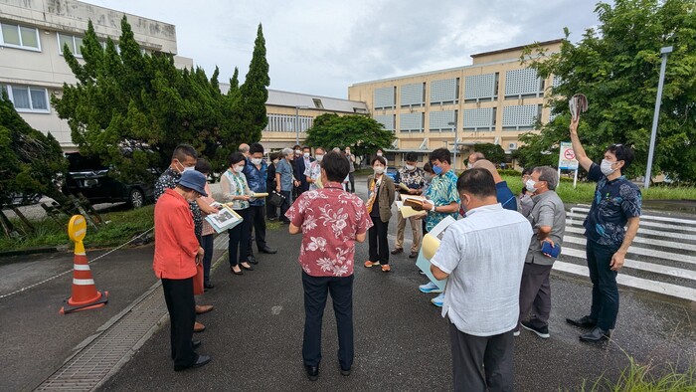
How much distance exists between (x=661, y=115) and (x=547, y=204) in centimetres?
1427

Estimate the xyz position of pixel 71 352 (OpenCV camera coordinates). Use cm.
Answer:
(-276, 156, 327)

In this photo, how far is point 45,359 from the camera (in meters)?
3.17

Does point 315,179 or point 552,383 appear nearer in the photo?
point 552,383

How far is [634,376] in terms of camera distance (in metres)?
2.72

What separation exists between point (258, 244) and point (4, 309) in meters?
3.51

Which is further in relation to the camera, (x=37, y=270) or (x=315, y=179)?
(x=315, y=179)

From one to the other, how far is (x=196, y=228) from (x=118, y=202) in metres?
9.75

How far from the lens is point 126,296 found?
4609 millimetres

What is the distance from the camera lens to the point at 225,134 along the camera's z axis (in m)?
7.88

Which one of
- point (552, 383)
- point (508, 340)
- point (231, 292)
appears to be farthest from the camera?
point (231, 292)

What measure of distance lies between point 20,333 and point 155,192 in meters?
2.09

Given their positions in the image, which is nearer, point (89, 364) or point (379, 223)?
point (89, 364)

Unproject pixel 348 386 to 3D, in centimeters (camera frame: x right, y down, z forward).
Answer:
(0, 161, 277)

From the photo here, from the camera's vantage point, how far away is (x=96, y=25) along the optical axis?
64.2 feet

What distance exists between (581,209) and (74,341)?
12563 mm

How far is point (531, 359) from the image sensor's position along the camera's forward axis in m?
3.10

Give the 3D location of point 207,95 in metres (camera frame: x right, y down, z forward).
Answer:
(-3.52, -2.52, 8.20)

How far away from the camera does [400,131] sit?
47969 mm

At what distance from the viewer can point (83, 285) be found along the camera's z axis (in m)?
4.23

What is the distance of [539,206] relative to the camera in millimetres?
3248

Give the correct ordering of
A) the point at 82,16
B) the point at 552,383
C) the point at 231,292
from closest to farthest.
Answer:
1. the point at 552,383
2. the point at 231,292
3. the point at 82,16

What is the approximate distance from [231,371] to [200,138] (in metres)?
5.87
